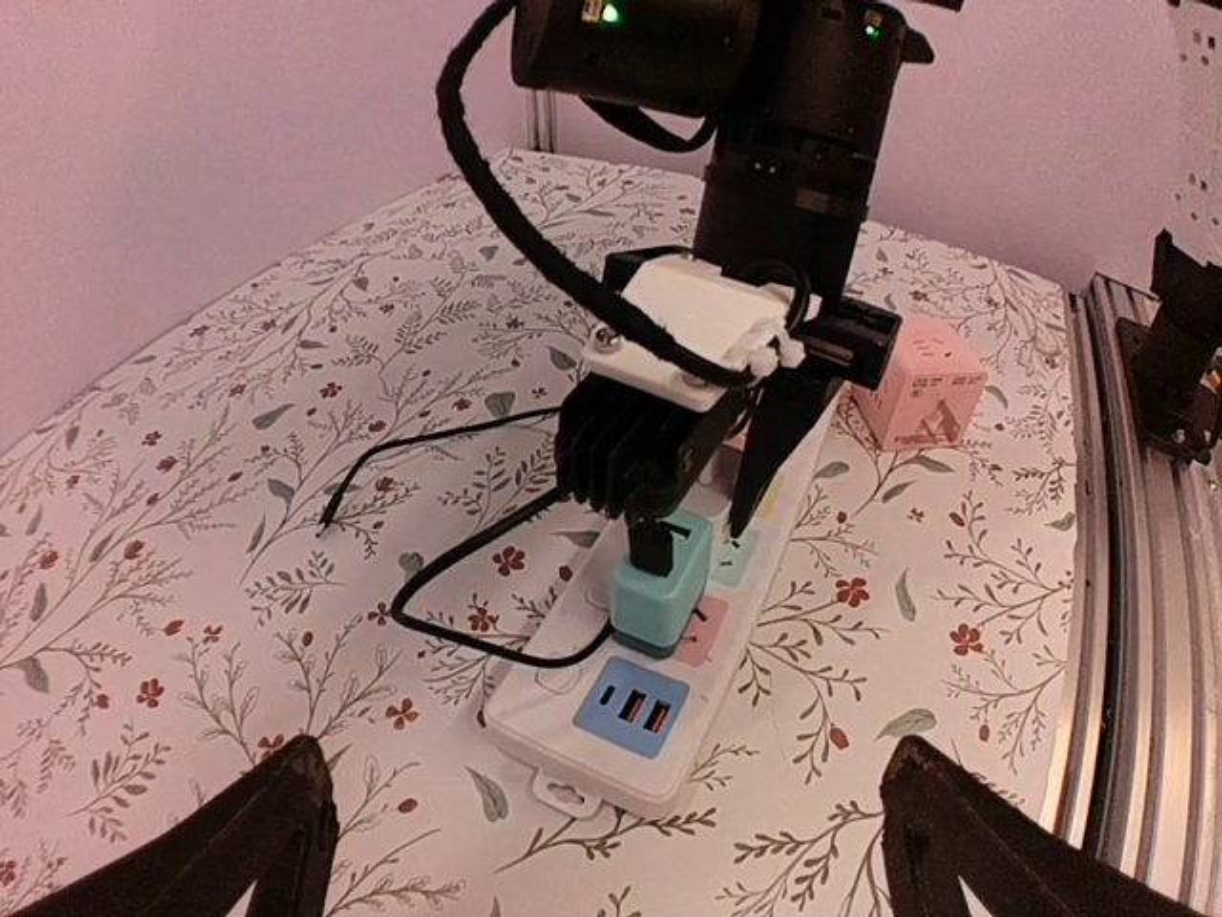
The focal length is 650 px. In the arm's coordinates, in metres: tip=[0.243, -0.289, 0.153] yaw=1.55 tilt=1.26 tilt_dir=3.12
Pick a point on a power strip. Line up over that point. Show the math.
Power strip: at (613, 726)
Spot straight below the gripper: (608, 906)
Offset right in the picture ≈ 0.002 m
Offset up in the picture ≈ 0.063 m
Picture right, in the arm's axes = (cos(yaw), sin(yaw)) = (cos(1.55), sin(1.55)) = (0.021, 1.000)
Picture up, in the arm's axes = (-sin(yaw), cos(yaw)) = (-1.000, 0.021)
Move = offset right * picture right + offset up * picture up = 0.002 * (0.021, 1.000) + 0.063 * (-1.000, 0.021) = (-0.063, 0.003) m
Goal = tip + move = (0.243, -0.289) + (-0.063, 0.003) = (0.180, -0.286) m
Length of the move = sqrt((-0.063)^2 + 0.003^2) = 0.063 m
Already lined up (within 0.02 m)? 0.063 >= 0.02, so no
